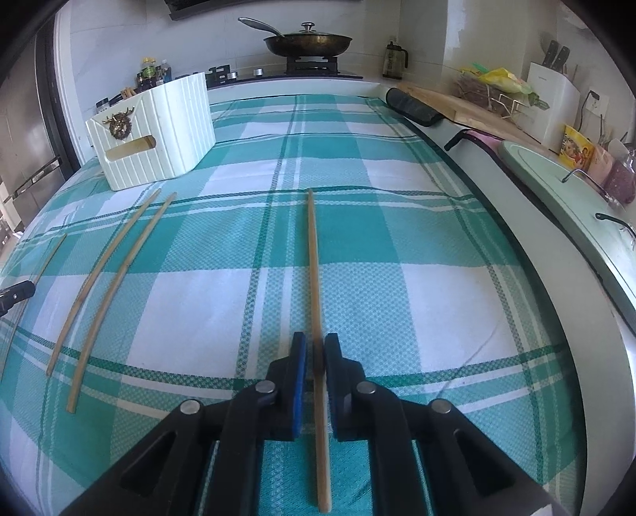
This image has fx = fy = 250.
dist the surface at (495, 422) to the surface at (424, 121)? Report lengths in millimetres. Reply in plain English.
Straight-line distance, the surface at (495, 422) to the surface at (424, 121): 387 millimetres.

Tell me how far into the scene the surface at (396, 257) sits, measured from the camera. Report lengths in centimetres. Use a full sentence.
The z-distance from the camera to the surface at (396, 257) is 16.6 centimetres.

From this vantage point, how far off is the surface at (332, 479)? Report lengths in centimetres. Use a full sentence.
The estimated depth of the surface at (332, 479) from the camera is 8.2 centimetres.

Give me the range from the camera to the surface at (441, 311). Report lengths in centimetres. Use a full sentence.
Looking through the camera, the surface at (441, 311) is about 13.8 centimetres away.

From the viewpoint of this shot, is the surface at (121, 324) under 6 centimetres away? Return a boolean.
False

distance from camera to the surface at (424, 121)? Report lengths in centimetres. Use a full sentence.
The estimated depth of the surface at (424, 121) from the camera is 29.5 centimetres.

